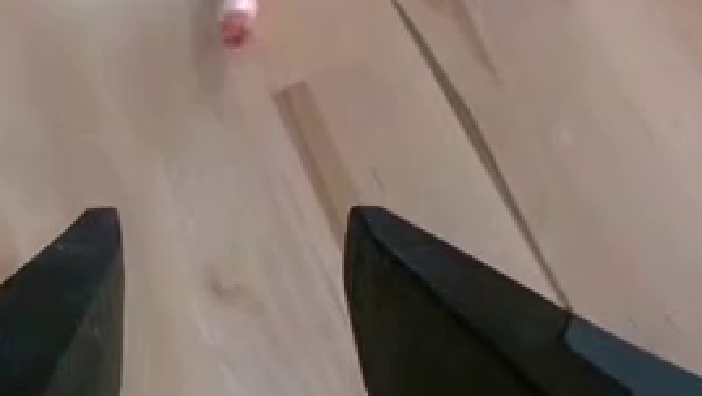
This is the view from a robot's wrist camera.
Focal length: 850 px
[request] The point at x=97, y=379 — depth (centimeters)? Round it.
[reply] approx. 8 cm
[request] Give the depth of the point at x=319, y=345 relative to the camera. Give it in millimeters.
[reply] approx. 227 mm
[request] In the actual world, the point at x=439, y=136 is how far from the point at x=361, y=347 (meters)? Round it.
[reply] approx. 0.14 m
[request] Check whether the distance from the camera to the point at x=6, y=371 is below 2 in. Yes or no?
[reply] no
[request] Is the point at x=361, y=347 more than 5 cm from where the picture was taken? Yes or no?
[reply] yes
